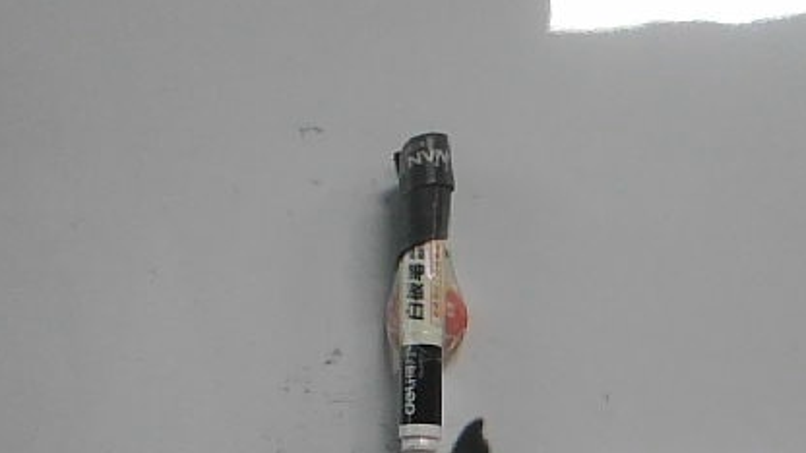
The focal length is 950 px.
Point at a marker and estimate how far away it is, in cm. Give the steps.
Location: (427, 312)
Edge pixels: (388, 325), (465, 325)
Span in pixels = 465 - 388 = 77 px
Actual span ≈ 2.8 cm
Depth = focal length × actual span / span in pixels = 950 × 2.8 / 77 = 34.5 cm
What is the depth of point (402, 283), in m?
0.332
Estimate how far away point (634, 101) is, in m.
0.371
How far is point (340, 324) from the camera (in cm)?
35.2
